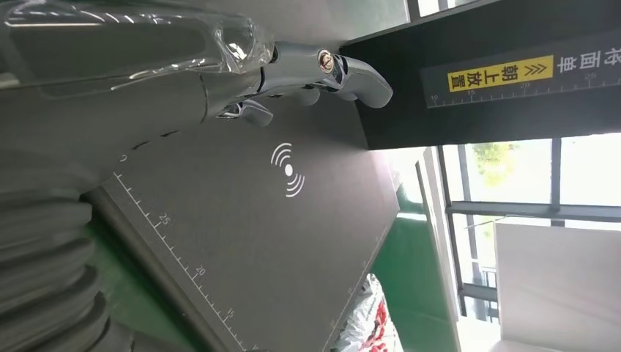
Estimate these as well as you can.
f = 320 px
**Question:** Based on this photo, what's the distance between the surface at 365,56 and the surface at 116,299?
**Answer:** Around 0.339m, point to point.

